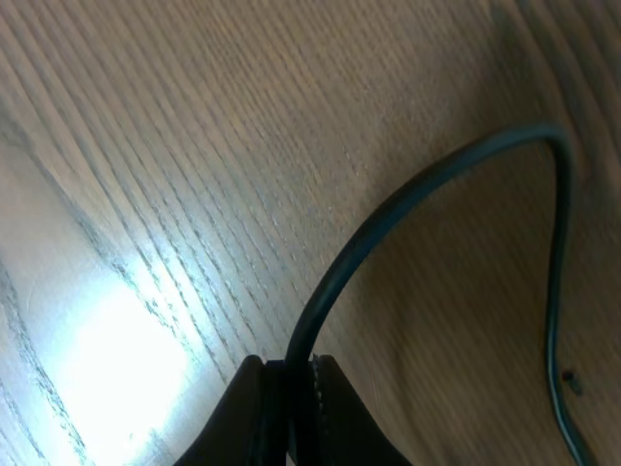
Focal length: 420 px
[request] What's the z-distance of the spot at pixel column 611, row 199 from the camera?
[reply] 18 cm
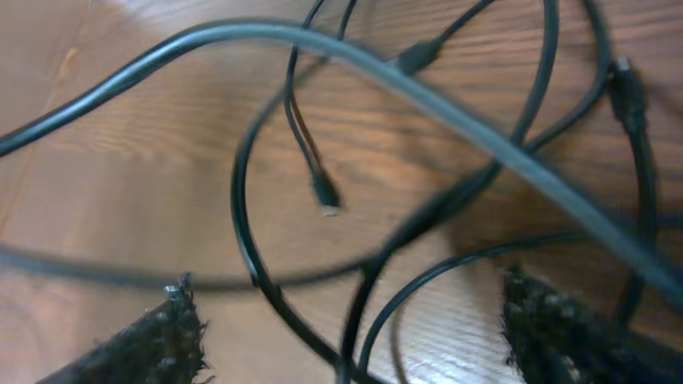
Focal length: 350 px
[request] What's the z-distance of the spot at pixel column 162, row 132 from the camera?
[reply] 37 cm
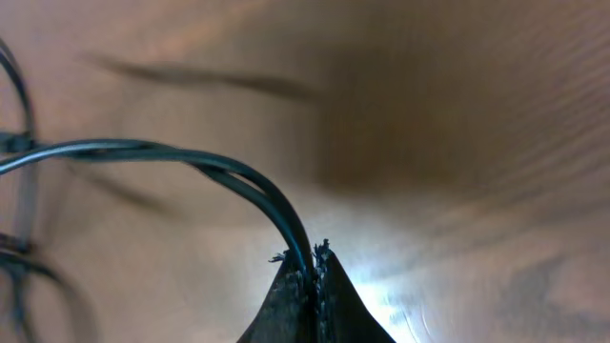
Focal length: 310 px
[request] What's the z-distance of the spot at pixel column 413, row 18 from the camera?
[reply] 15 cm
